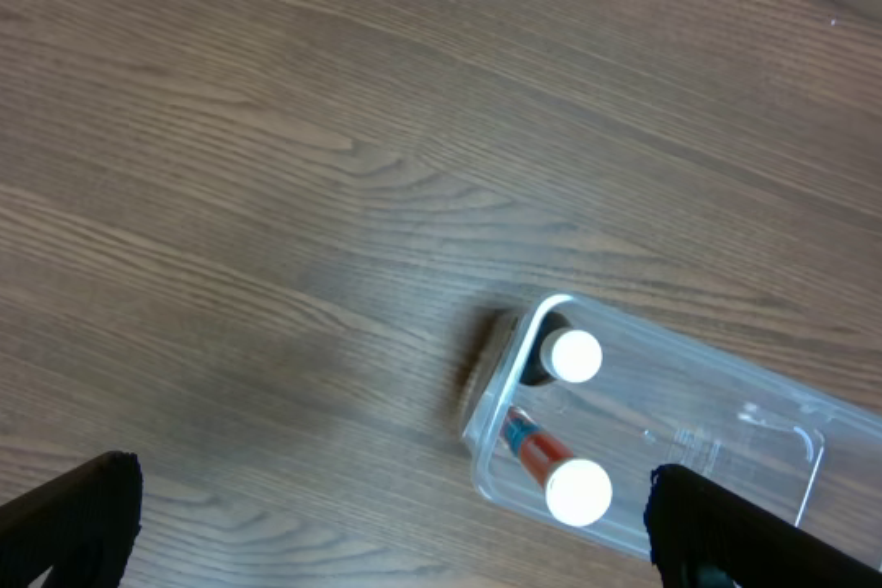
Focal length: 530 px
Robot, how far forward along the gripper's axis is the container near (672, 402) from your fingertips, in centimetres? Digits only.
Answer: 27.2
Tell me the sideways distance I'd have to cover to line up with the container near (672, 402). Report lengths in centimetres.
Answer: right by 22.4
